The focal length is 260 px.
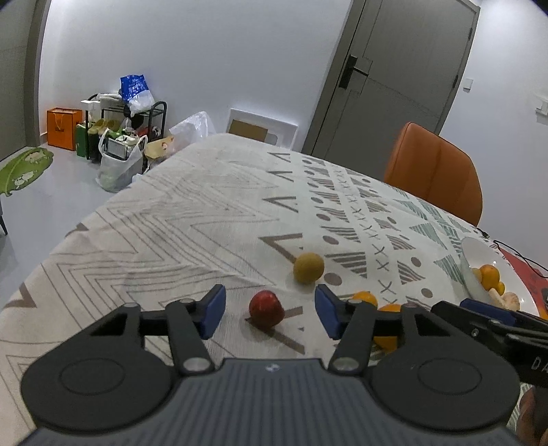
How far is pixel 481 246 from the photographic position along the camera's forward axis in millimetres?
323

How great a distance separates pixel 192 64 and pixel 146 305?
5.658 feet

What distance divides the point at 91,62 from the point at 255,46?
4.391 ft

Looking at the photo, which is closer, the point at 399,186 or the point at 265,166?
the point at 265,166

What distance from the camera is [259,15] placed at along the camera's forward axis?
3.821 feet

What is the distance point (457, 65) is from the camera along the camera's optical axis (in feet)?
3.733

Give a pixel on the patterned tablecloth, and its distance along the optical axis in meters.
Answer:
[192,220], 0.231 meters

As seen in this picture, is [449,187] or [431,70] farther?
[431,70]

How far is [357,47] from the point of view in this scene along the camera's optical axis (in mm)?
1223

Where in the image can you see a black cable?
(537, 272)

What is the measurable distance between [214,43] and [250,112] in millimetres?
542

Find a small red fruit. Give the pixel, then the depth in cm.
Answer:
(266, 308), 16.0 cm

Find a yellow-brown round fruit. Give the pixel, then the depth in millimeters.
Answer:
(309, 268), 207 millimeters

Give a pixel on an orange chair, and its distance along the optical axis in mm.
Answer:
[433,171], 724 mm

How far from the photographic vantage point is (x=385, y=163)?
1.626m

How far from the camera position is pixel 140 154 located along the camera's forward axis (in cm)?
137.5

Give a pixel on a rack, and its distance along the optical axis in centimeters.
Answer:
(152, 119), 141.5 centimeters

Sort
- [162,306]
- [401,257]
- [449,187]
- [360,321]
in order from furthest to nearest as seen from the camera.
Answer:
[449,187] > [401,257] > [162,306] > [360,321]

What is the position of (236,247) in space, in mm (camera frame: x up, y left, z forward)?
(-15, 30, 219)

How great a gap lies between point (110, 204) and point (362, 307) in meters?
0.239

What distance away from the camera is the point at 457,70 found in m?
1.157

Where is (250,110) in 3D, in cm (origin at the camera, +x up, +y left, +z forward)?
(77.3, 13.7, 154.1)

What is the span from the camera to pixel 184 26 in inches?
47.48
